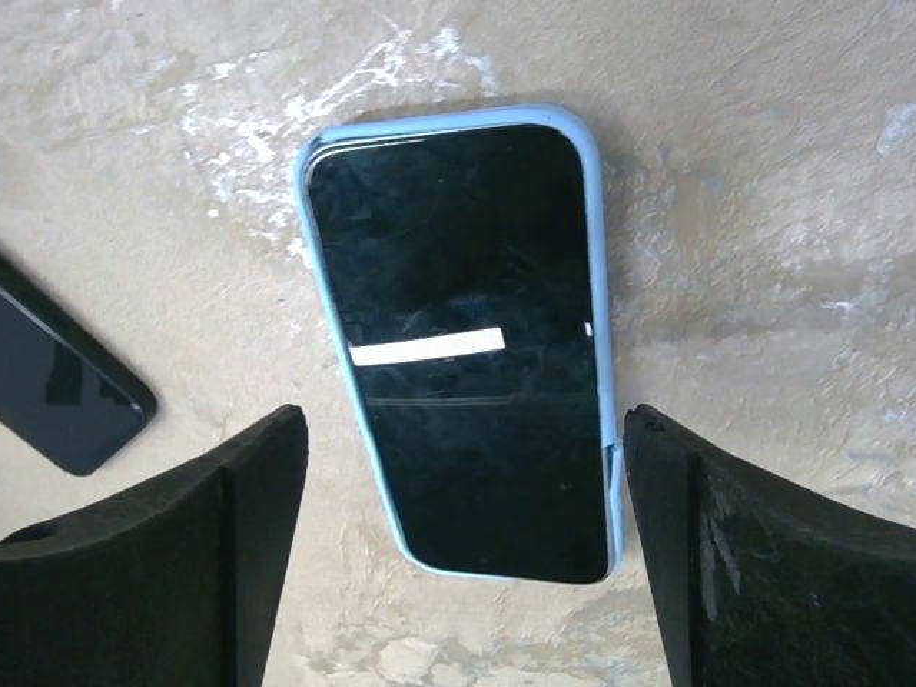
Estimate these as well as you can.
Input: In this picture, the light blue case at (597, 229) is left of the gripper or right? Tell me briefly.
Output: right
